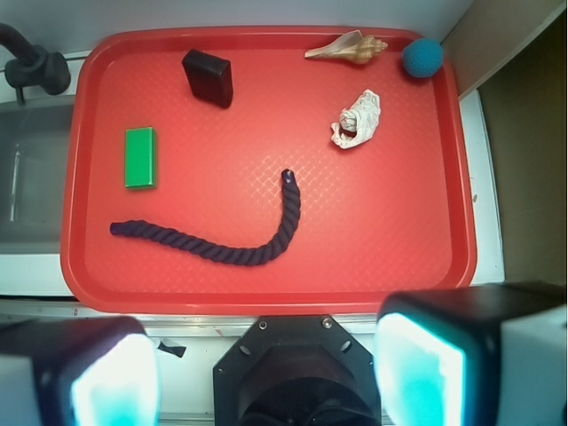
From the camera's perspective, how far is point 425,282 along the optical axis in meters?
0.29

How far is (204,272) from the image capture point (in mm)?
288

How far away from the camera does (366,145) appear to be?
30.9 centimetres

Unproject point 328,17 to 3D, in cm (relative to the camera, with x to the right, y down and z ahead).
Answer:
(6.3, -21.5, 30.2)

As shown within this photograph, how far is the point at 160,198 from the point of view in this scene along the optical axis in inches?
11.60

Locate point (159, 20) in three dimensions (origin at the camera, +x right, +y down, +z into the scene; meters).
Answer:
(-0.118, -0.211, 0.299)

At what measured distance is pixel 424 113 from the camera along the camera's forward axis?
317mm

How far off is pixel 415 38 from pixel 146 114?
0.31 m

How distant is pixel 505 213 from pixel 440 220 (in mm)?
74

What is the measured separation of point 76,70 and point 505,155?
48.4cm

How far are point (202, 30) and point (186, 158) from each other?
143mm

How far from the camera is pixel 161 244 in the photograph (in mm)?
289

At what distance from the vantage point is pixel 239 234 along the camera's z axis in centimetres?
29.3

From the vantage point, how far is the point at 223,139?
0.30 meters

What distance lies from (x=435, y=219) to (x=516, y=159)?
104mm

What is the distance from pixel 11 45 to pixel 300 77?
291 millimetres

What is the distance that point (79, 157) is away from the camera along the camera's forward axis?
0.29 meters

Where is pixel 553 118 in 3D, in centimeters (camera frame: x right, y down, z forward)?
(25.7, -9.0, 23.5)
